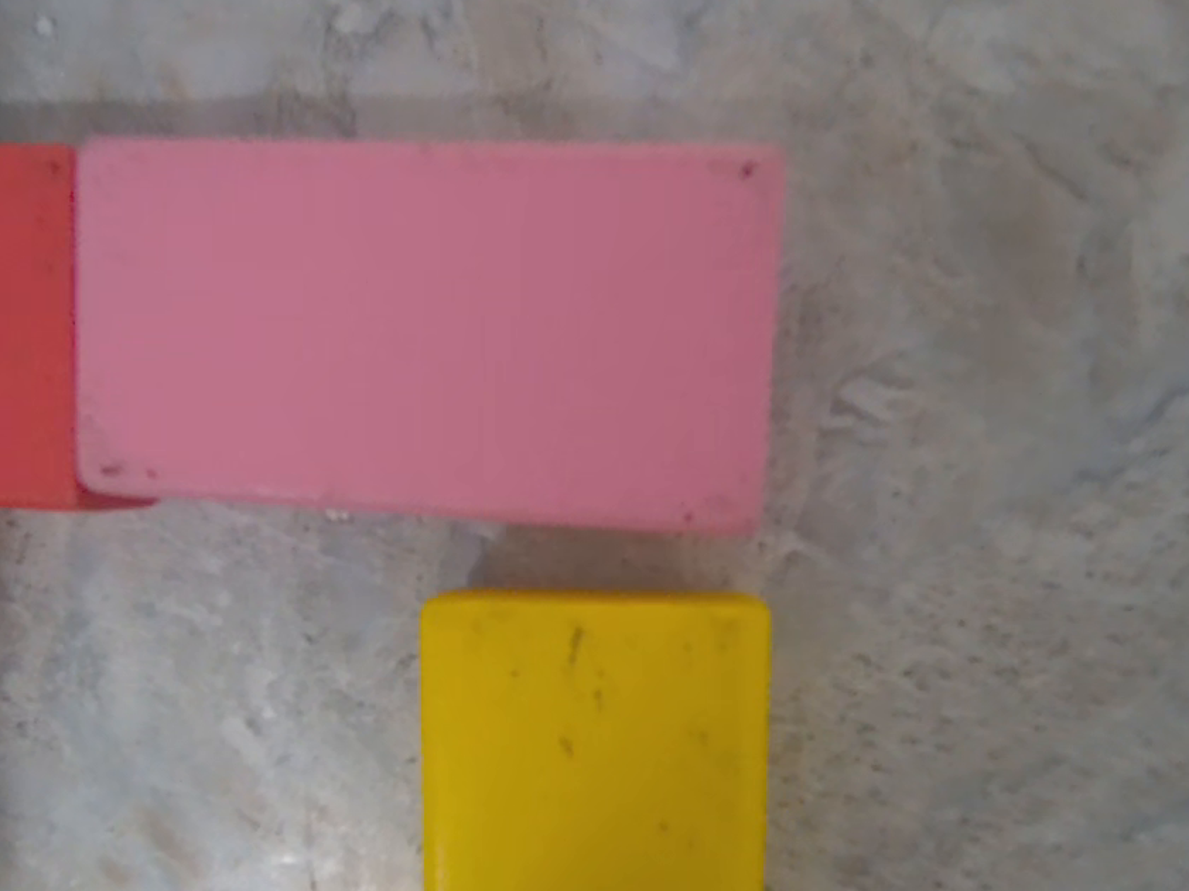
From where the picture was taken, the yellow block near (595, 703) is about 8 cm away.
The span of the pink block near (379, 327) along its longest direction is 6 cm.
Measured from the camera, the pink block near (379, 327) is 8 cm away.
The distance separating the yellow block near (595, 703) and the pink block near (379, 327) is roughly 3 cm.
